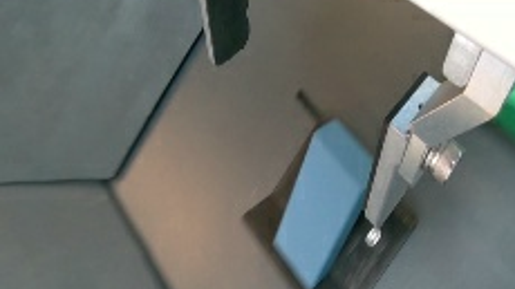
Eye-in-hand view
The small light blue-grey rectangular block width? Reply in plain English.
The width across the small light blue-grey rectangular block works out to 5.7 cm.
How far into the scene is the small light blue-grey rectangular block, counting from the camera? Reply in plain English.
From where the picture was taken, the small light blue-grey rectangular block is about 26.5 cm away.
